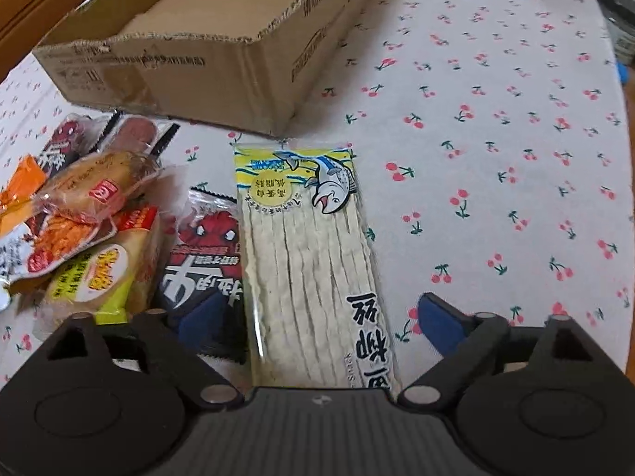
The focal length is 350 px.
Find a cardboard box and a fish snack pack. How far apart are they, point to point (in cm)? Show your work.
Cardboard box: pixel (254, 40), depth ≈ 15.2 cm
Fish snack pack: pixel (316, 318), depth ≈ 15.2 cm
Gap across the image ≈ 13.6 cm
Depth gap = 15.2 - 15.2 = 0.0 cm
Straight-line distance = sqrt(gap across the image^2 + depth gap^2) = sqrt(13.6^2 + 0.0^2) = 13.6 cm
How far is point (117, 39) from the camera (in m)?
0.17
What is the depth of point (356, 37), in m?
0.27
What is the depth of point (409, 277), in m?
0.17
